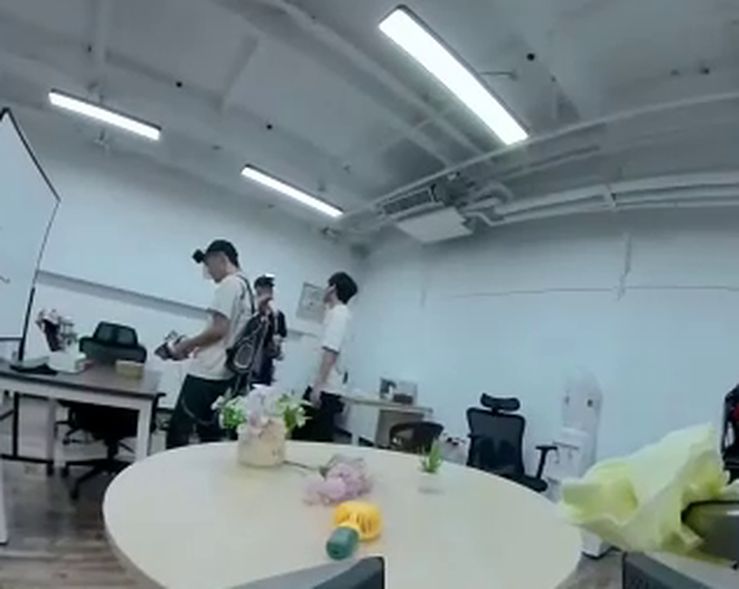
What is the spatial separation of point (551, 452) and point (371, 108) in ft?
12.15

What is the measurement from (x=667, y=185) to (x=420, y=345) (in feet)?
11.03

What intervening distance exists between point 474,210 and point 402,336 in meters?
2.02

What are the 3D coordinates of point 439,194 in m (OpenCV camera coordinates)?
(0.721, -1.122, 3.962)

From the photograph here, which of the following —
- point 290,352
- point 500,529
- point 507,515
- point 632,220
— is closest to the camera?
point 500,529

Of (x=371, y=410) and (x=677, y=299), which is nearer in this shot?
(x=677, y=299)

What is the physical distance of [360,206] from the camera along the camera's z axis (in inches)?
197.62

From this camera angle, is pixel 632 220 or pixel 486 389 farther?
pixel 486 389

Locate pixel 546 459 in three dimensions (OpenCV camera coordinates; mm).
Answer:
(1376, 1316, 2367)

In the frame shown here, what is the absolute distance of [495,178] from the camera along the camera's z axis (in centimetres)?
374.4

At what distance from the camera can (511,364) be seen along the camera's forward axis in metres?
3.34

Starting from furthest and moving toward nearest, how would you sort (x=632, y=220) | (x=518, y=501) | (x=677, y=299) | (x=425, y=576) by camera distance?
(x=632, y=220), (x=677, y=299), (x=518, y=501), (x=425, y=576)

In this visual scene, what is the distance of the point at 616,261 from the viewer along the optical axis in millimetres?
2810

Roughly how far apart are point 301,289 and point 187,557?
5.38 metres

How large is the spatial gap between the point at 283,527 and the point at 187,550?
0.16 metres

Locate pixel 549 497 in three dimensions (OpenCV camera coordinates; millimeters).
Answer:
(1353, 1597, 2222)

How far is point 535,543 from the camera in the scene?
47.8 cm

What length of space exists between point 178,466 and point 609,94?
147.87 inches

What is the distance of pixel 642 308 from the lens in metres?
2.44

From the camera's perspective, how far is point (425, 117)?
3538mm

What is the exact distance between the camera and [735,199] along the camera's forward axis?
1.75 meters

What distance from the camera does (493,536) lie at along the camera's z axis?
0.52 m

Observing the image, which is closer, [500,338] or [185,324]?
[500,338]
